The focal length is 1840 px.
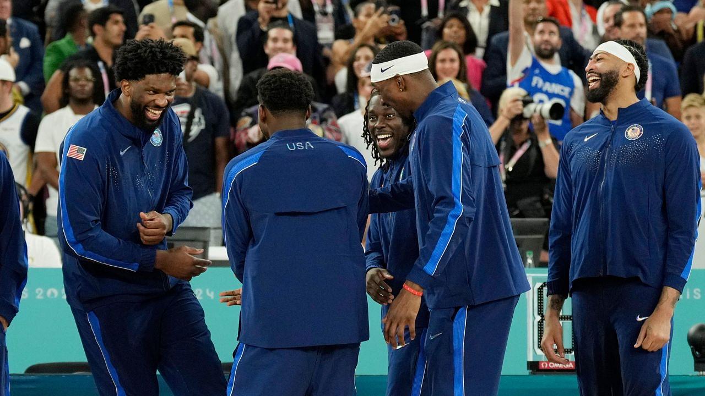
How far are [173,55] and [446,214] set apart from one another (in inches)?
83.6

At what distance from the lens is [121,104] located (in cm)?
932

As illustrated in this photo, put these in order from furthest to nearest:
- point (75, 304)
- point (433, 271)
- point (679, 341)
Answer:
point (679, 341)
point (75, 304)
point (433, 271)

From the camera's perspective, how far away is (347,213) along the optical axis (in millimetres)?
7898

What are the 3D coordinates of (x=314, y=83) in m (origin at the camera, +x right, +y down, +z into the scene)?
(-0.36, -1.08, 17.36)

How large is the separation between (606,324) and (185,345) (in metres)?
2.12

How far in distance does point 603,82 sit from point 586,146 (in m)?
0.33

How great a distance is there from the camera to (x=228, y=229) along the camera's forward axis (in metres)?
7.96

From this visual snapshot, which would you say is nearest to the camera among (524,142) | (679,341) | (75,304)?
(75,304)

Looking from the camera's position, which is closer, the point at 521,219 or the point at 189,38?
the point at 521,219

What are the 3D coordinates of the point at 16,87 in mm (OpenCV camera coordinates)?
(-3402, -1119, 18687)

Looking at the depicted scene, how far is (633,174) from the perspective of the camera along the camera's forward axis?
8.67 meters

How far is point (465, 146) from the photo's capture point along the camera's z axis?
26.2 feet

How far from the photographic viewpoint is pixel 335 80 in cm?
1941

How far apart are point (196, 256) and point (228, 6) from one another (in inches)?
317

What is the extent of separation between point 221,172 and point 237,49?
8.73 feet

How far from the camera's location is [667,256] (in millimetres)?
8570

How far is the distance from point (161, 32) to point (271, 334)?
11039 mm

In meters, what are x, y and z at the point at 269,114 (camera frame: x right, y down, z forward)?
(-0.37, -0.37, 8.08)

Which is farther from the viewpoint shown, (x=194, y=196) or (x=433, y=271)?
(x=194, y=196)

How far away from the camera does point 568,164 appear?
941 centimetres

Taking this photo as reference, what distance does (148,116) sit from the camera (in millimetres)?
9156

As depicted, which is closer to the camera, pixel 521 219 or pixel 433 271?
pixel 433 271
